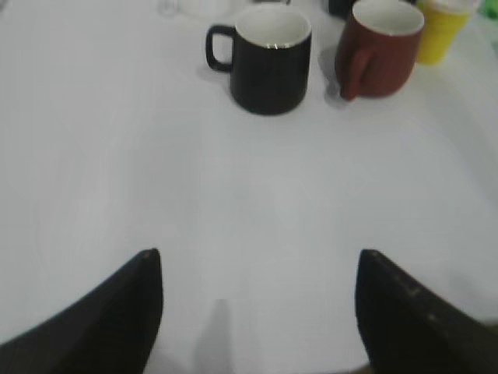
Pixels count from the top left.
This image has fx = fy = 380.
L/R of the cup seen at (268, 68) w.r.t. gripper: right
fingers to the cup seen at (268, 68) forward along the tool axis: 31.3 cm
